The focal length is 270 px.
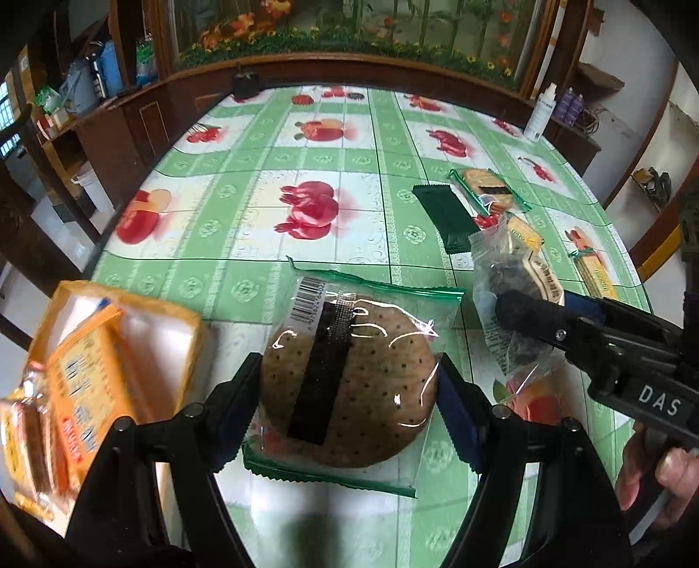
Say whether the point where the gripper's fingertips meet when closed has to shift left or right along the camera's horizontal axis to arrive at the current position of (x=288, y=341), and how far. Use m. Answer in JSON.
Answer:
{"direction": "left", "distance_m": 0.023}

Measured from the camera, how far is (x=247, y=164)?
0.963 feet

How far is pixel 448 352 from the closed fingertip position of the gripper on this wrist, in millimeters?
98

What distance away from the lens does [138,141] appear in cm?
86.9

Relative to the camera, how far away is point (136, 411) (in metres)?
0.095

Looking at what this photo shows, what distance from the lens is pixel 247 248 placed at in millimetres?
225

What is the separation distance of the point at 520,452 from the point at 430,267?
0.627ft

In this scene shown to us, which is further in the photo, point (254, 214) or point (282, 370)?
point (254, 214)

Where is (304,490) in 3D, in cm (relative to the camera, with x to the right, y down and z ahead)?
(-2.6, 12.7, 13.3)

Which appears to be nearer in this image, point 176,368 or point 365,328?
point 365,328

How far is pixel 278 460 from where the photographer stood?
9.0 centimetres

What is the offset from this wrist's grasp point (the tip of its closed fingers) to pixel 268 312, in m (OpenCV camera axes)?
(-0.058, -0.017, 0.066)

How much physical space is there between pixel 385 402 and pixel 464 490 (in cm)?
12.4

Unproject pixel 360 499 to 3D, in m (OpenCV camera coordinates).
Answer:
(0.009, 0.133, 0.132)

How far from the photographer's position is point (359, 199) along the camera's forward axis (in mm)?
269

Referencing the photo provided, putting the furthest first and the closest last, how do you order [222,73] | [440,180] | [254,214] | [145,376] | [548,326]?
[222,73] > [440,180] > [254,214] > [145,376] > [548,326]

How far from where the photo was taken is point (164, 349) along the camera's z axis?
0.166 metres

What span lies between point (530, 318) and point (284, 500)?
173 millimetres

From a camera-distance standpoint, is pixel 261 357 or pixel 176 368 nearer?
pixel 261 357

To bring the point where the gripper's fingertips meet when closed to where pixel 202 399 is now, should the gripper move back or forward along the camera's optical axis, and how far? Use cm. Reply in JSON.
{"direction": "forward", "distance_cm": 2.4}

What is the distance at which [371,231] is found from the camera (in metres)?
0.246

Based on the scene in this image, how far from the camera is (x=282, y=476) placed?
0.089 meters

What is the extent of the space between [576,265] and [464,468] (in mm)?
293

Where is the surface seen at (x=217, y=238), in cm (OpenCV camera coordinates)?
(-12.1, -4.7, 23.0)

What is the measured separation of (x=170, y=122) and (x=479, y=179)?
1.415 meters

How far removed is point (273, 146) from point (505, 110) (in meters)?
1.333

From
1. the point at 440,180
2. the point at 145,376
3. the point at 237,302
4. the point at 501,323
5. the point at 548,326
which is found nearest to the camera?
the point at 548,326
